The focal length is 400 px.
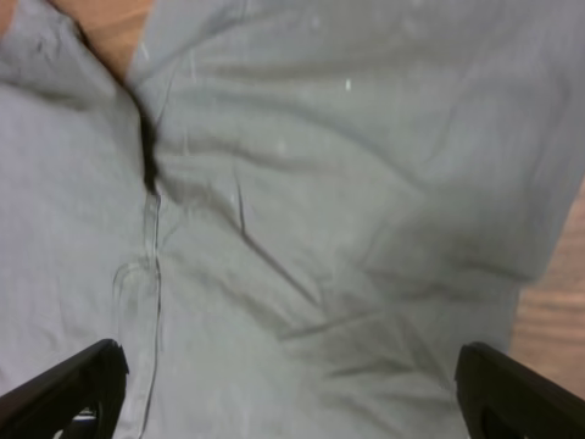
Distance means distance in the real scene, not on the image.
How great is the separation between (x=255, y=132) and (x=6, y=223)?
10.75 inches

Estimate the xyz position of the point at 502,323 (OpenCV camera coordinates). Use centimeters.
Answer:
(12.1, 6.0, 22.7)

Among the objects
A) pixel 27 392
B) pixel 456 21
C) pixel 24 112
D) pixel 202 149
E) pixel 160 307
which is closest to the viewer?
pixel 27 392

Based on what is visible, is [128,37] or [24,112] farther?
[24,112]

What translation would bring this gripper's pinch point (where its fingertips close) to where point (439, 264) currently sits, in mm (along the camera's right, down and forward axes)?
(89, -8, 143)

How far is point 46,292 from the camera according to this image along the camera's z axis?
358 millimetres

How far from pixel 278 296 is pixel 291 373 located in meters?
0.06

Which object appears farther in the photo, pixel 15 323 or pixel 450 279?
pixel 15 323

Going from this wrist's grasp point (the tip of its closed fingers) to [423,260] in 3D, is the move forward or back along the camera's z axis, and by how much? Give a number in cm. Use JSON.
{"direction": "forward", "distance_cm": 14.6}

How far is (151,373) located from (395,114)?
0.27 m

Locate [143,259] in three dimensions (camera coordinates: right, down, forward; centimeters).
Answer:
(-12.0, 3.2, 31.7)

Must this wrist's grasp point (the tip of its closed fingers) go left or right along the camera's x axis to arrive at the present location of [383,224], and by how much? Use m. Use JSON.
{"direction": "right", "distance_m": 0.058}

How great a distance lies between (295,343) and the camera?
27.4cm

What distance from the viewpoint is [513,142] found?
220 millimetres

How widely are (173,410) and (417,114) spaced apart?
285 millimetres

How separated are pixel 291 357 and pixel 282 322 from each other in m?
0.03

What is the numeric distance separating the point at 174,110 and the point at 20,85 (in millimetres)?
174

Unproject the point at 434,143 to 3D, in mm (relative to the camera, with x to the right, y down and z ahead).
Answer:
(85, -45, 235)

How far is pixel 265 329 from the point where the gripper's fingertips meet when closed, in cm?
19.3

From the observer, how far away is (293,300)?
27.3 cm

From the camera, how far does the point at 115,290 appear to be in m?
0.33

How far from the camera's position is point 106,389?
0.282 feet

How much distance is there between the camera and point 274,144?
27.1 centimetres

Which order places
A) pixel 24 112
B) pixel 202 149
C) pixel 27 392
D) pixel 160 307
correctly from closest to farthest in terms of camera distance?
pixel 27 392 → pixel 202 149 → pixel 160 307 → pixel 24 112

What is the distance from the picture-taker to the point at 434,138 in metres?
0.23

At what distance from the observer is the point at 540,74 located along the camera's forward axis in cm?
21.4

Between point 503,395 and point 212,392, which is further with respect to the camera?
point 212,392
